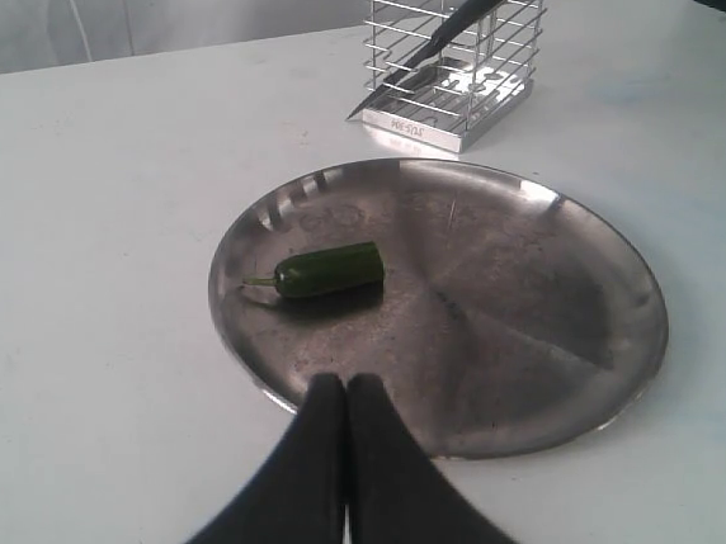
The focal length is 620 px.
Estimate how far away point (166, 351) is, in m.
0.33
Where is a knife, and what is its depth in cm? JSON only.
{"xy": [453, 24], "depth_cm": 52.3}
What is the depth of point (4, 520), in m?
0.26
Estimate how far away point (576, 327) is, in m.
0.35
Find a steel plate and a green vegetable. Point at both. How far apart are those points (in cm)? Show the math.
Steel plate: at (514, 329), depth ≈ 34.6 cm
Green vegetable: at (334, 269), depth ≈ 35.8 cm
Gap in the image plane ≈ 10.5 cm
Depth gap = 35.8 − 34.6 = 1.2 cm
Total distance = √(gap in the image plane² + depth gap²) = √(10.5² + 1.2²) = 10.6 cm
